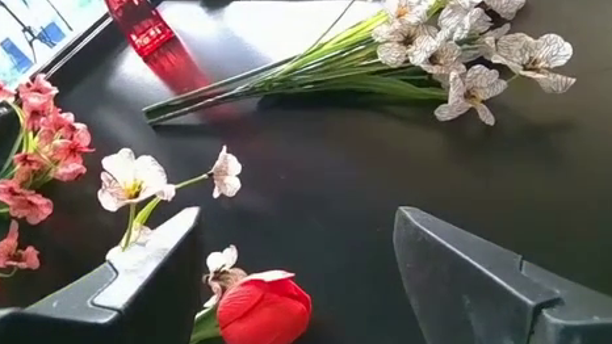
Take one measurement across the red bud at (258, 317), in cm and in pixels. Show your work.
Actual span ≈ 4.1 cm
Opposite edges: (224, 340), (301, 289)
Apparent span = √((301 − 224)² + (340 − 289)²) = 92 px
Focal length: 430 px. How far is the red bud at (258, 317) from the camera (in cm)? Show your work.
Distance from the camera = focal length × actual span ÷ apparent span = 430 × 4.1 ÷ 92 = 19.2 cm
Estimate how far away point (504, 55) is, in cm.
22.2
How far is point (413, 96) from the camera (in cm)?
27.1
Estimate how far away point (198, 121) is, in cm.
37.4
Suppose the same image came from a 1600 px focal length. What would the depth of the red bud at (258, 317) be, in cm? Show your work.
Distance from the camera = focal length × actual span ÷ apparent span = 1600 × 4.1 ÷ 92 = 71.3 cm
